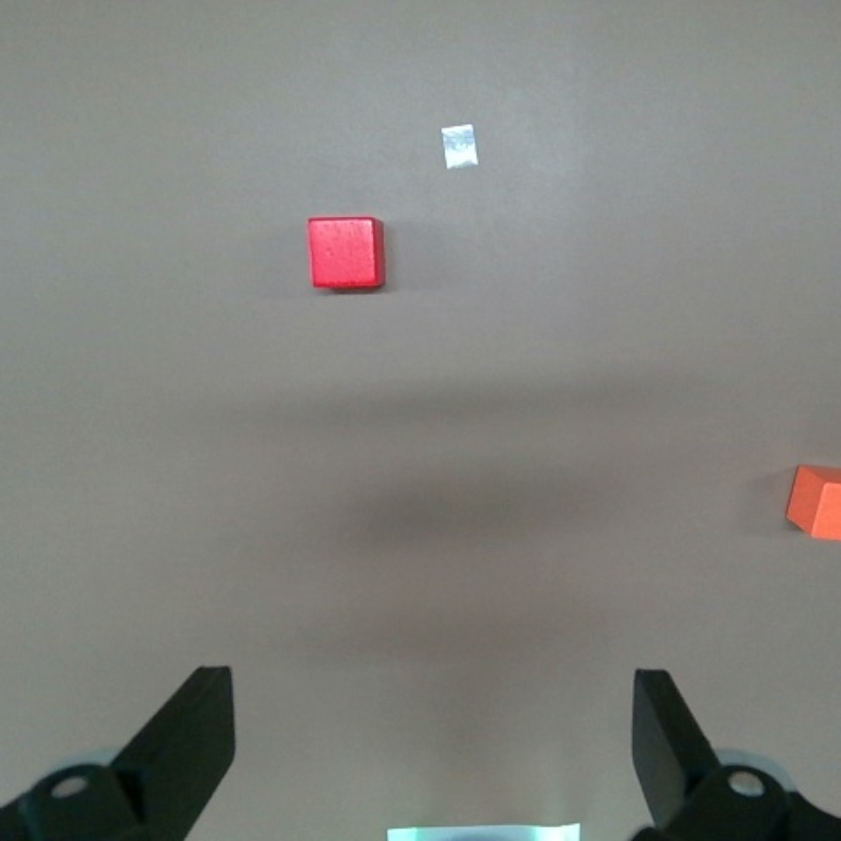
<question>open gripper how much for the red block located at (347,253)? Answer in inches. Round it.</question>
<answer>Looks like 2 inches.</answer>
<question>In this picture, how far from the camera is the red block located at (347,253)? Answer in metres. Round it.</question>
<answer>The depth is 0.49 metres.</answer>
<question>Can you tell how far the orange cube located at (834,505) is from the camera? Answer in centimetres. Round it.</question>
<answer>About 55 centimetres.</answer>
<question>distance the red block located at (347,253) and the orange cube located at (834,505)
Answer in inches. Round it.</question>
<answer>My estimate is 17 inches.</answer>
